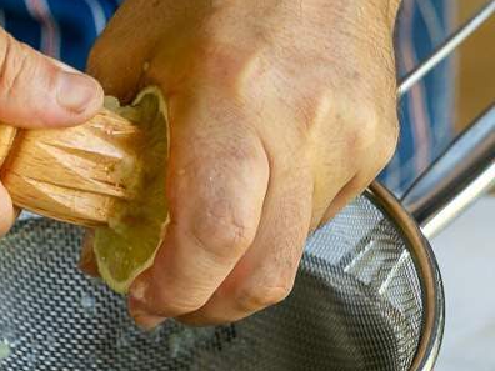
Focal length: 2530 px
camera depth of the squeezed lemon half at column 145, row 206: 73.1 cm.
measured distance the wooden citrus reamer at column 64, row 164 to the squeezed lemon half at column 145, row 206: 3.1 cm.
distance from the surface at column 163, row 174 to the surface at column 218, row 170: 2.2 cm.
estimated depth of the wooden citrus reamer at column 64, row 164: 71.5 cm.
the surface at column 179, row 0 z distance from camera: 75.0 cm.
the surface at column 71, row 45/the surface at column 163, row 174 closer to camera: The surface at column 163, row 174.
